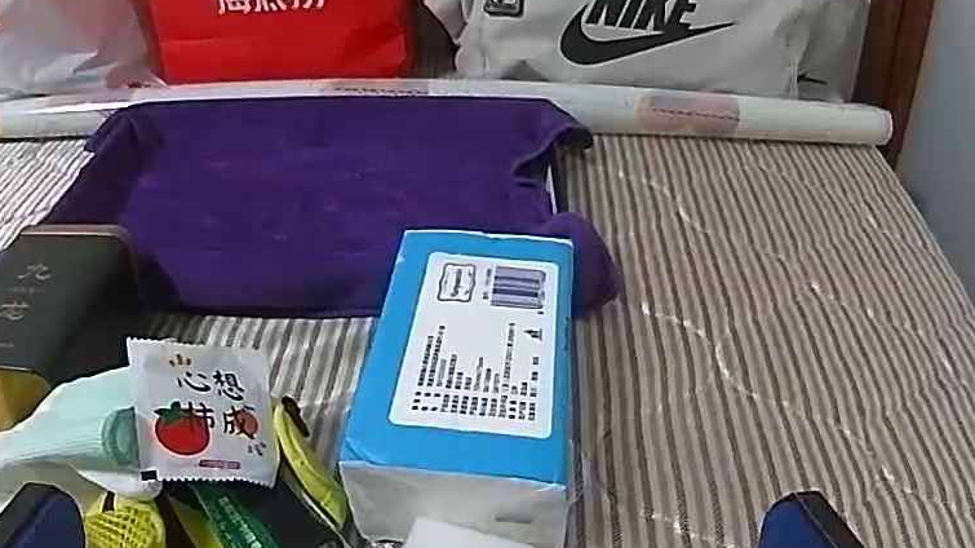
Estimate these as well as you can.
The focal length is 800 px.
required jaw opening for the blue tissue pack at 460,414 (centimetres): 9
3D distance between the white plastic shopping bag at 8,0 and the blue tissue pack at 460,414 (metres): 0.53
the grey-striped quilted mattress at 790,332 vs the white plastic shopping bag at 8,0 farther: white plastic shopping bag
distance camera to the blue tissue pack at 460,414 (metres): 0.31
